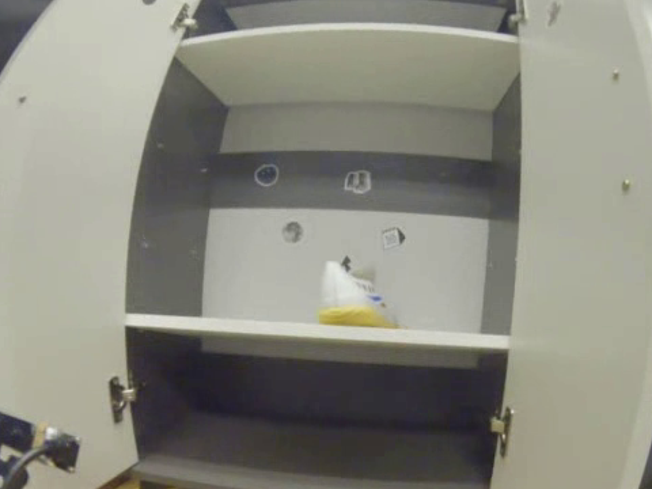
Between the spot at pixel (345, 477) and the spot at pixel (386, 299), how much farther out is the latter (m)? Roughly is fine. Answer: Roughly 0.28 m.
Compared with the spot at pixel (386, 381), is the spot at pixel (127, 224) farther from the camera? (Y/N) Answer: N
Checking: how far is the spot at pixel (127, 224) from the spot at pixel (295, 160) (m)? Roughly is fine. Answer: Approximately 0.36 m.
